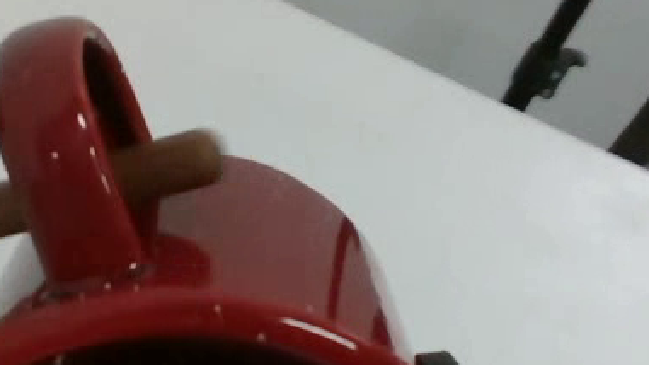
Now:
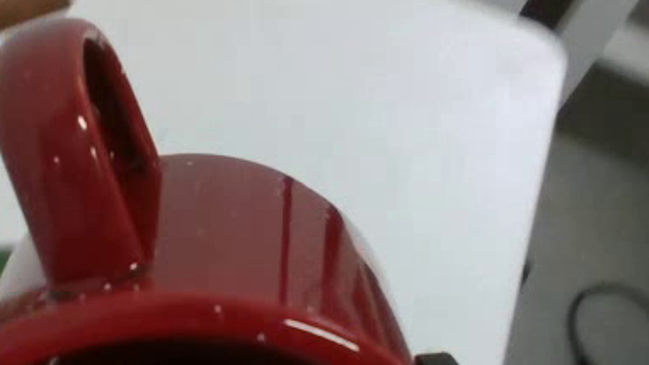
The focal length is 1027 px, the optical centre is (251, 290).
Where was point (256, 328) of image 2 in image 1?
moved
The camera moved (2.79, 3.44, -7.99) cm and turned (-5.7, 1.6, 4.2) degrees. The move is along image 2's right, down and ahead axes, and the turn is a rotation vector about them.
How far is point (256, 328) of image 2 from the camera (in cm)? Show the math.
Same point in image 1: it moved, so can't triangulate
Depth ≈ 12.9 cm
